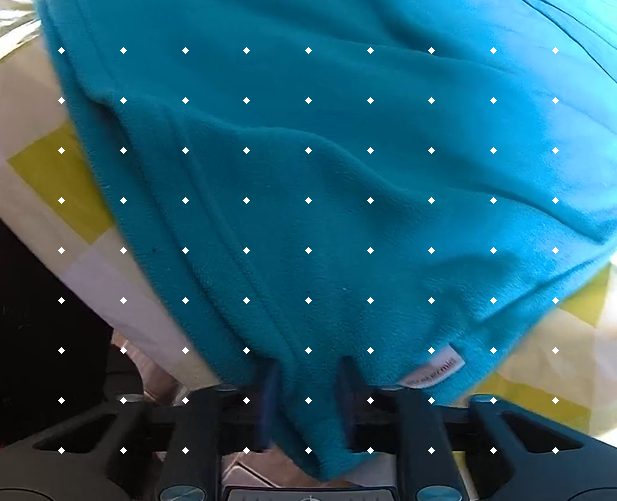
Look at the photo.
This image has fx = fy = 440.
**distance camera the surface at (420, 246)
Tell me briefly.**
18.8 cm, roughly.

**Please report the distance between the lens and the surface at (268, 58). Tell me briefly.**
22.8 cm or so.

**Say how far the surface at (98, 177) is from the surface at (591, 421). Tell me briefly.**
roughly 25.6 cm

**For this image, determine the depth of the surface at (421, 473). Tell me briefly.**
Maybe 6.1 cm.

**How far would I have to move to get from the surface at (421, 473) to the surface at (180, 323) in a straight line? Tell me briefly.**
~12.5 cm

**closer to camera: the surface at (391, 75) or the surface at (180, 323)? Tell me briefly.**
The surface at (180, 323) is the nearer one.

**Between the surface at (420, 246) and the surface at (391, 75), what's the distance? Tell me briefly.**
roughly 10.8 cm

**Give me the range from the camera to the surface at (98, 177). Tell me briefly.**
16.8 cm or so.

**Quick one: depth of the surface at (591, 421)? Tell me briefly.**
The surface at (591, 421) sits about 17.2 cm away.

